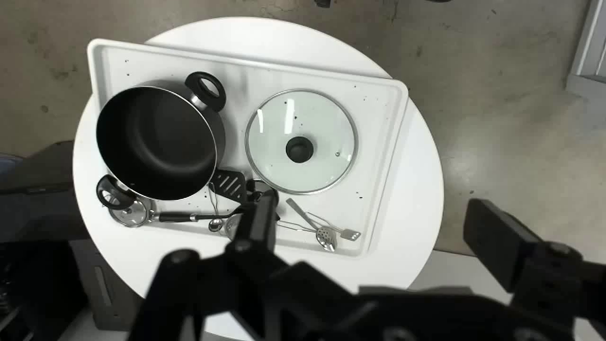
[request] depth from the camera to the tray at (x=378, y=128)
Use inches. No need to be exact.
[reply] 29 inches
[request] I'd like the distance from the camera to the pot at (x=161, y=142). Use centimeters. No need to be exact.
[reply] 81 centimeters
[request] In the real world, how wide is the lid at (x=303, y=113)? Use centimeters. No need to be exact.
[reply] 25 centimeters
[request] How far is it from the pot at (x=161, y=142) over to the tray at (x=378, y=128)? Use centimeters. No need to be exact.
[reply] 50 centimeters
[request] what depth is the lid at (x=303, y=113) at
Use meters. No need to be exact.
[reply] 0.74 meters
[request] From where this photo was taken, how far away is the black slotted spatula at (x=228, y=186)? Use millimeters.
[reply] 814 millimeters
